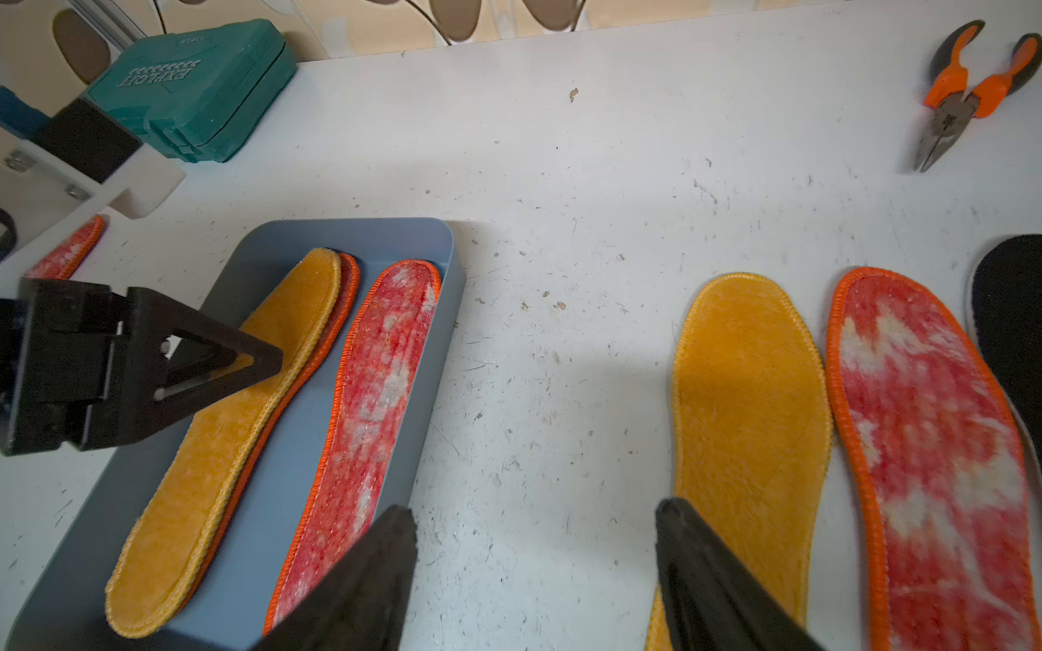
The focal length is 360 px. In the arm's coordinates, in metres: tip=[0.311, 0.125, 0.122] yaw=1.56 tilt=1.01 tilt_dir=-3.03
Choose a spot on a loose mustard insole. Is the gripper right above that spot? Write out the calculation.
Loose mustard insole: at (750, 423)
Spot straight below the gripper: (572, 538)
Gap right in the picture ≈ 0.099 m
Gap up in the picture ≈ 0.050 m
Picture right, in the arm's axes = (cos(yaw), sin(yaw)) = (cos(1.56), sin(1.56)) = (0.011, 1.000)
Picture up, in the arm's axes = (-sin(yaw), cos(yaw)) = (-1.000, 0.011)
Move = gap right * picture right + gap up * picture up = 0.099 * (0.011, 1.000) + 0.050 * (-1.000, 0.011) = (-0.049, 0.100) m
Goal = tip + move = (0.311, 0.125) + (-0.049, 0.100) = (0.262, 0.225) m
Length of the move = sqrt((-0.049)^2 + 0.100^2) = 0.111 m
Lined up (within 0.02 m)? 0.111 >= 0.02, so no
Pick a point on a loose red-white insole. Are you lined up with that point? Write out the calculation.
Loose red-white insole: at (929, 452)
Spot straight below the gripper: (572, 538)
Gap right in the picture ≈ 0.173 m
Gap up in the picture ≈ 0.033 m
Picture right, in the arm's axes = (cos(yaw), sin(yaw)) = (cos(1.56), sin(1.56)) = (0.011, 1.000)
Picture up, in the arm's axes = (-sin(yaw), cos(yaw)) = (-1.000, 0.011)
Move = gap right * picture right + gap up * picture up = 0.173 * (0.011, 1.000) + 0.033 * (-1.000, 0.011) = (-0.031, 0.173) m
Goal = tip + move = (0.311, 0.125) + (-0.031, 0.173) = (0.280, 0.298) m
Length of the move = sqrt((-0.031)^2 + 0.173^2) = 0.176 m
Lined up (within 0.02 m)? 0.176 >= 0.02, so no
